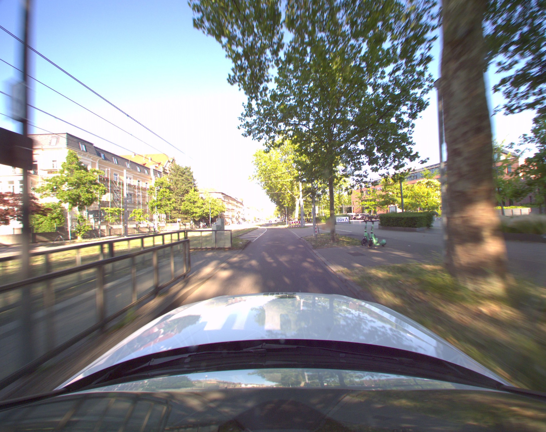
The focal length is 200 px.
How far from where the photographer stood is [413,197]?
115 feet

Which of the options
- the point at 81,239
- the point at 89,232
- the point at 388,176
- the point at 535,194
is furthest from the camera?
the point at 89,232

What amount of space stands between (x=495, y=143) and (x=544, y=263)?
13.8 ft

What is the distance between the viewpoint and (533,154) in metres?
12.1

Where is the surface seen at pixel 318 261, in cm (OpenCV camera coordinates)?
(138, 154, 680)

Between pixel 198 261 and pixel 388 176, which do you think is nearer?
pixel 198 261

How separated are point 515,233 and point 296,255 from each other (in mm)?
8883

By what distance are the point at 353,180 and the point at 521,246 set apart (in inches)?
314

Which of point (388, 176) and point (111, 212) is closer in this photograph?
point (388, 176)

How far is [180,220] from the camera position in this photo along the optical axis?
63883mm

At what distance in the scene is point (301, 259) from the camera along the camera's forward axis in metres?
7.23

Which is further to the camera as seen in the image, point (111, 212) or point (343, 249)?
point (111, 212)

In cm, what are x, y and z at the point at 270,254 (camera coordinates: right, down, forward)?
(-28, 159, 838)

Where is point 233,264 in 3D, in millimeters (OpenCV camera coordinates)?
(-1417, 1583, 6613)

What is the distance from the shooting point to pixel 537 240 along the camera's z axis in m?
7.52

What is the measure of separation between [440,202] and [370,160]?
1333 inches

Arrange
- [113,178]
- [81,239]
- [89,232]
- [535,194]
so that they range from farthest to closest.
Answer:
[113,178] > [89,232] > [81,239] > [535,194]

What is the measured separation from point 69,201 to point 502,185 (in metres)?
48.2

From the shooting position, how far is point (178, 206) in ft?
201

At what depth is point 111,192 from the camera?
4522 cm

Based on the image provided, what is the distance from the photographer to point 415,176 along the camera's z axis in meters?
71.5

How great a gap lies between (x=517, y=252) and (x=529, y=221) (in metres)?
3.10

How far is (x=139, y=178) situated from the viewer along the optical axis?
54.9 m
